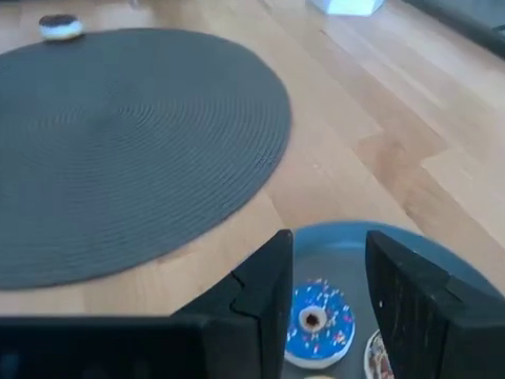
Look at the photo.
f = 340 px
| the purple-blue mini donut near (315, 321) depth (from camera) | 0.195 meters |
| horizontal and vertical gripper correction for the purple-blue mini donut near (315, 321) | 0.004 meters left / 0.083 meters down |
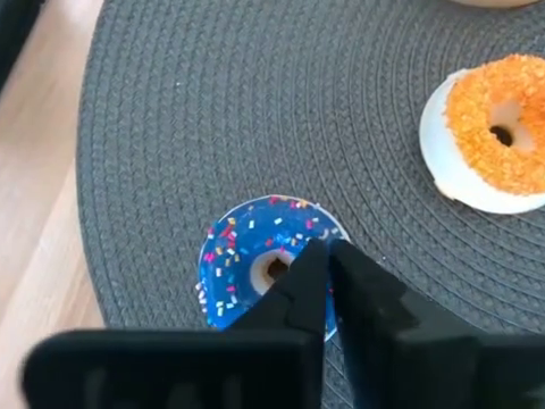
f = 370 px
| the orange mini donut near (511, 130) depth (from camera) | 0.107 meters |
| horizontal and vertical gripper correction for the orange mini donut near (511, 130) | 0.054 meters right / 0.038 meters up |
